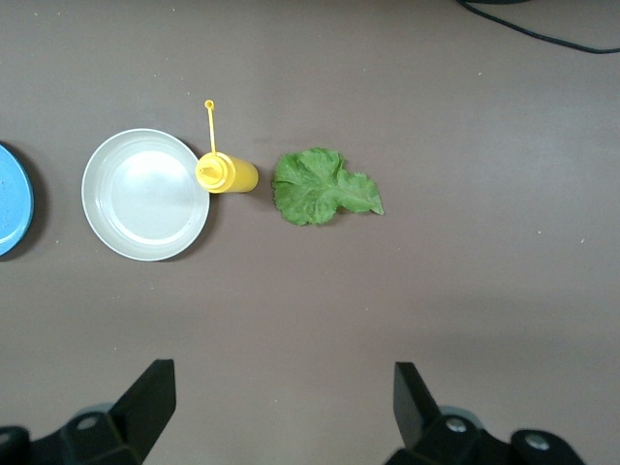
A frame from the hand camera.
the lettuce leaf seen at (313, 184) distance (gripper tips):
16.5 inches
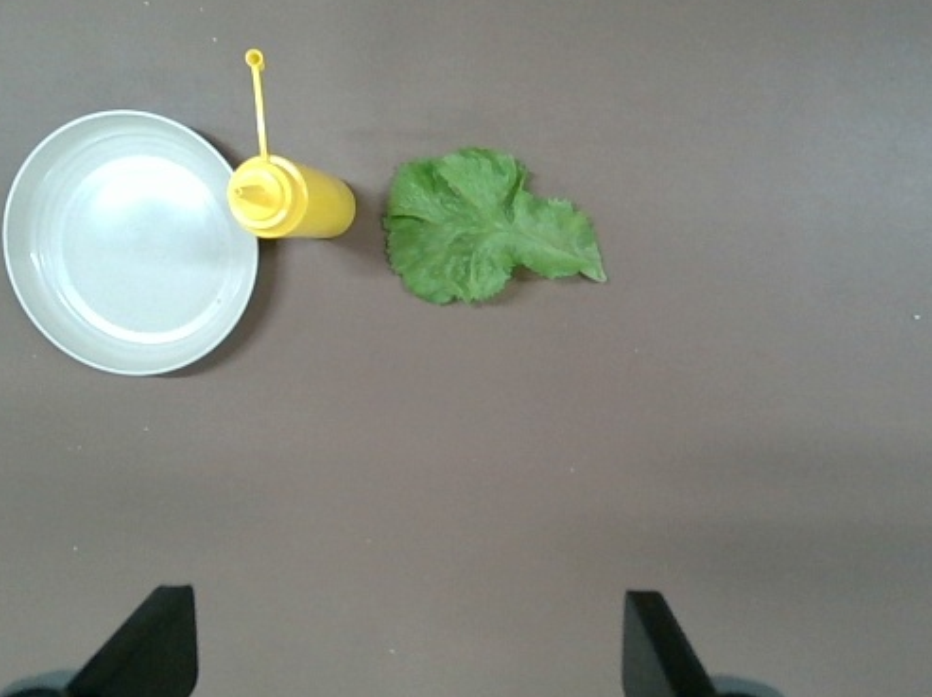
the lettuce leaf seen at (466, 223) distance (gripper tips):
16.1 inches
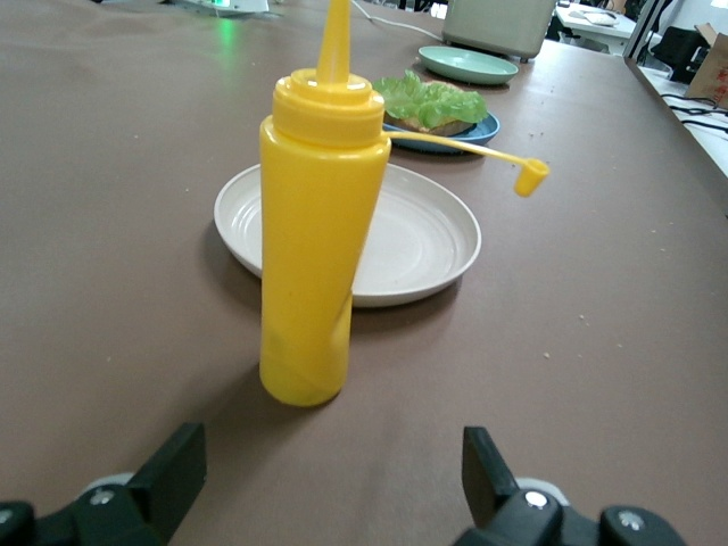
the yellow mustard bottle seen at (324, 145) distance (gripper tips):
4.1 inches
